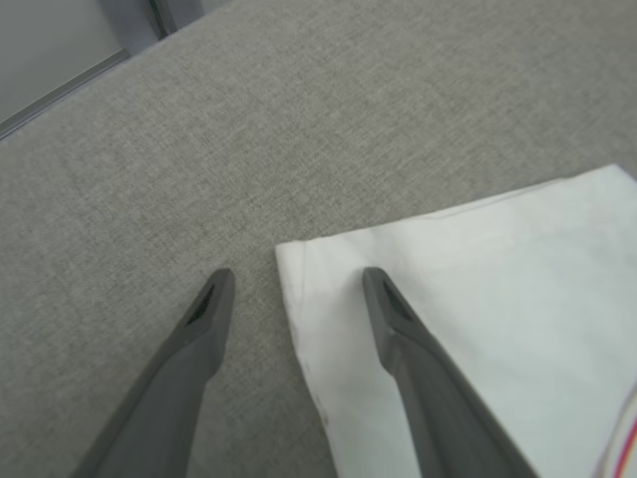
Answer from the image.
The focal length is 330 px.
The camera depth at the point at (303, 151) is 11.5 cm.
Taking depth into account, the point at (541, 116) and the point at (465, 176) are 5.2 cm apart.
The distance between the lens and the point at (454, 37) is 14.3 cm.
The camera is separated from the point at (54, 182) by 10.0 cm.
Between the point at (454, 37) and the point at (303, 151), the distance is 9.0 cm.
Relative to the camera, the point at (422, 33) is deeper than the point at (144, 306) by 4.6 cm.
